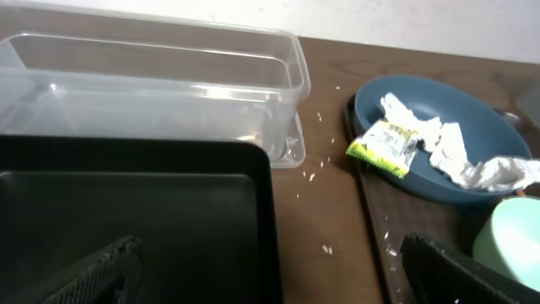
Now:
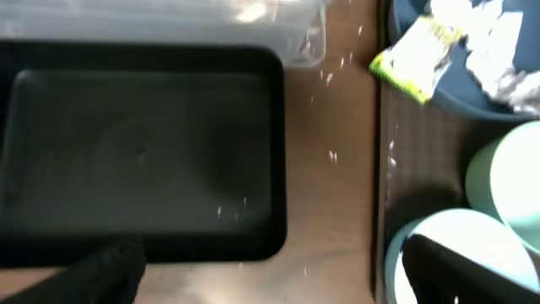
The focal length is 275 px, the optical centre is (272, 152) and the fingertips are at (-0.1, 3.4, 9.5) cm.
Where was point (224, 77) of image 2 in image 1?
[211, 174]
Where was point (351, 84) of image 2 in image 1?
[333, 182]
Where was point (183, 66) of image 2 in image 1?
[173, 163]
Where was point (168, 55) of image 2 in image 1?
[160, 150]
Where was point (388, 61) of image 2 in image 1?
[362, 145]
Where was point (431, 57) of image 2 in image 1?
[397, 145]
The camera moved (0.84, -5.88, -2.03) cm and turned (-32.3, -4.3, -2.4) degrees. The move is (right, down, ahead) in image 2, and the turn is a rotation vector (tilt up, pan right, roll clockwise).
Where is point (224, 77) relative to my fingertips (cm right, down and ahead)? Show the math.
In image 1: (211, 174)
Lens distortion: small
Without the rotation = (211, 174) rotated by (32.3, 4.3, 2.4) degrees = (229, 6)
Parallax in y = 6 - 77 = -71 px
Pixels from centre = 6 - 152 = -146 px
Depth = (focal length · move down - pixels from centre · move ahead) / parallax = (275 · (-5.88) - (-146) · (-2.03)) / (-71) = (-1617 - 296.38) / (-71) = -1913.38 / (-71) = 26.9 cm
Right of the camera = (x - centre x) · depth / focal length = (224 - 272) · 26.9 / 275 = -4.7 cm
Down from the camera = (y - centre y) · depth / focal length = (77 - 152) · 26.9 / 275 = -7.3 cm
Offset = (right, down, depth) - fingertips = (-4.7, -7.3, 26.9) - (-0.1, 3.4, 9.5) = (-4.6, -10.7, 17.4) cm
Is that point where the fingertips would close? no
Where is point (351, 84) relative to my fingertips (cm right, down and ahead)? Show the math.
In image 1: (333, 182)
Lens distortion: small
Without the rotation = (333, 182) rotated by (32.3, 4.3, 2.4) degrees = (365, 20)
Parallax in y = 20 - 84 = -64 px
Pixels from centre = 20 - 152 = -132 px
Depth = (focal length · move down - pixels from centre · move ahead) / parallax = (275 · (-5.88) - (-132) · (-2.03)) / (-64) = (-1617 - 267.96) / (-64) = -1884.96 / (-64) = 29.5 cm
Right of the camera = (x - centre x) · depth / focal length = (351 - 272) · 29.5 / 275 = 8.5 cm
Down from the camera = (y - centre y) · depth / focal length = (84 - 152) · 29.5 / 275 = -7.3 cm
Offset = (right, down, depth) - fingertips = (8.5, -7.3, 29.5) - (-0.1, 3.4, 9.5) = (8.6, -10.7, 20.0) cm
Is that point where the fingertips would close? no
